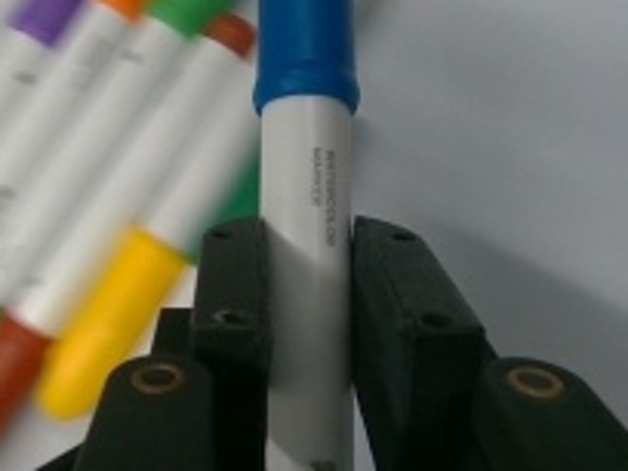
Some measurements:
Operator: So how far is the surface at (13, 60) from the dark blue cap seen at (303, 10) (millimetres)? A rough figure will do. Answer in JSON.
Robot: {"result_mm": 112}
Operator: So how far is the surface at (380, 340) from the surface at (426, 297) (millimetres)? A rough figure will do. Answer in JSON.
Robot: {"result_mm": 7}
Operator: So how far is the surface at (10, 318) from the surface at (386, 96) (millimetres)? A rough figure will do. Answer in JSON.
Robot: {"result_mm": 105}
